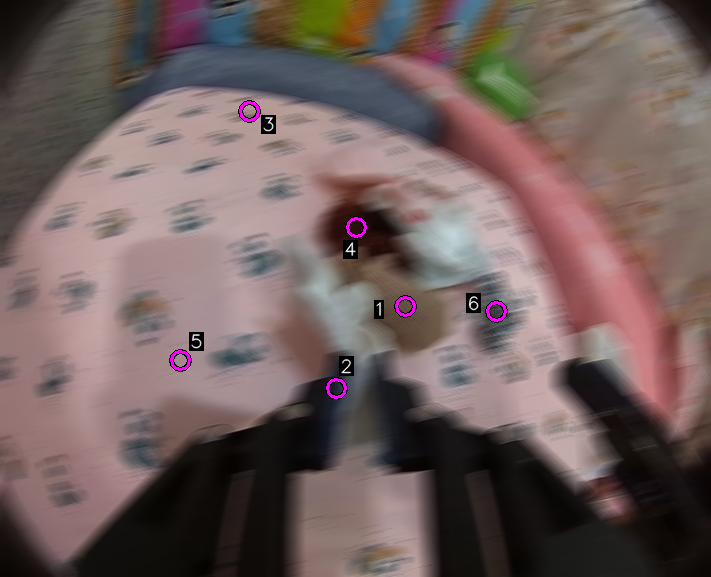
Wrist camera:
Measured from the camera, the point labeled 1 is 165 mm away.
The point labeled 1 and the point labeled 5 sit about 140 mm from each other.
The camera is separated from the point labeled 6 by 223 mm.
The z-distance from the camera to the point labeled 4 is 200 mm.
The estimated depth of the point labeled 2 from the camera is 93 mm.
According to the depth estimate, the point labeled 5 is 131 mm from the camera.
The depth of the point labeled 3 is 291 mm.
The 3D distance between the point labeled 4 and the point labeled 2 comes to 135 mm.
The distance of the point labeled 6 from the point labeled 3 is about 385 mm.
